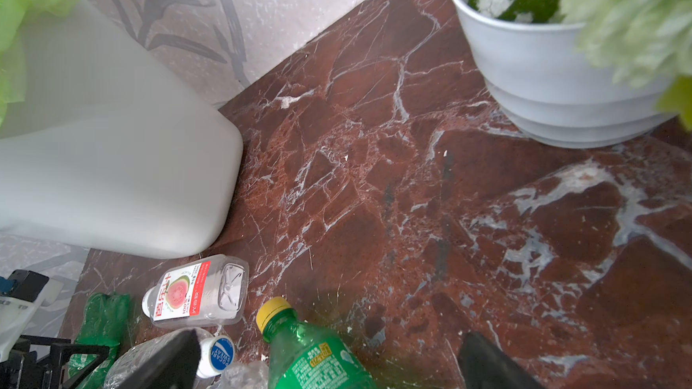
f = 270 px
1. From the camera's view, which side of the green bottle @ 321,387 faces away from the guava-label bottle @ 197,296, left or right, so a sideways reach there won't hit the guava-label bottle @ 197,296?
Right
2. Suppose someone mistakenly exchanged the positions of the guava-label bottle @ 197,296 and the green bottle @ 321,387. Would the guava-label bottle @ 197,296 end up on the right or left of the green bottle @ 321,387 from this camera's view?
Right
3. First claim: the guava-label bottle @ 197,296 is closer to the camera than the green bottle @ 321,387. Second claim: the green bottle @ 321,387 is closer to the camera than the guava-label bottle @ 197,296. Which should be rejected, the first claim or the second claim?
The first claim
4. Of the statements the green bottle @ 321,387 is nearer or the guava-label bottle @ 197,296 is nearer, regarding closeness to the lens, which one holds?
The green bottle is nearer
